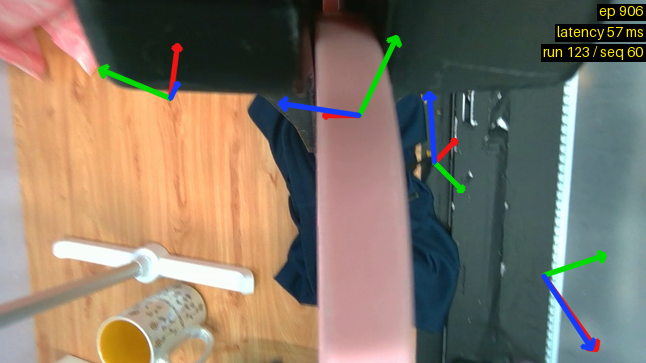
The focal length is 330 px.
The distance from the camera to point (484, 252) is 405 millimetres.
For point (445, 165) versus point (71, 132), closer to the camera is point (445, 165).
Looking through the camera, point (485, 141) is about 392 millimetres away.
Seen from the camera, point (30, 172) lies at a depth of 580 millimetres.
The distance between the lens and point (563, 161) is 372 millimetres.
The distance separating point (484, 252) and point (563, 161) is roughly 139 millimetres.
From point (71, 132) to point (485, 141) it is 649 millimetres.
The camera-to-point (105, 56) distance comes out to 33 millimetres.
